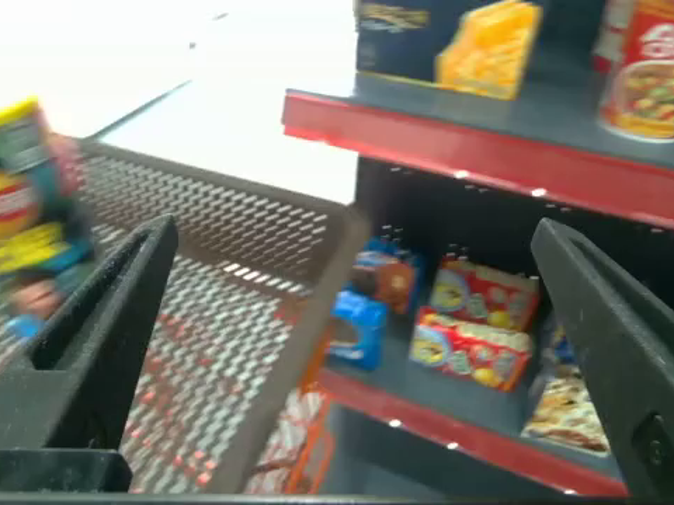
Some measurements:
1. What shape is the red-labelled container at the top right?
It is a cylinder, like a cup or can.
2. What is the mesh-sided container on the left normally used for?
It is normally used for holding and carrying items, such as shopping.
3. What depth would a depth sensor at the camera report for the cart basket at [214, 212] in mm? Format: JSON
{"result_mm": 419}
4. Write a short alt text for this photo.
A gripper's two dark fingers reach toward store shelves of packaged food, with a basket on the left.
